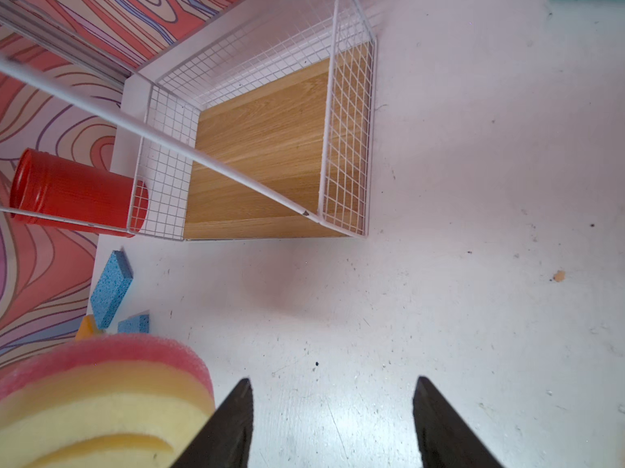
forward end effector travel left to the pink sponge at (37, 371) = 1.8 centimeters
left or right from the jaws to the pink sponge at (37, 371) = Left
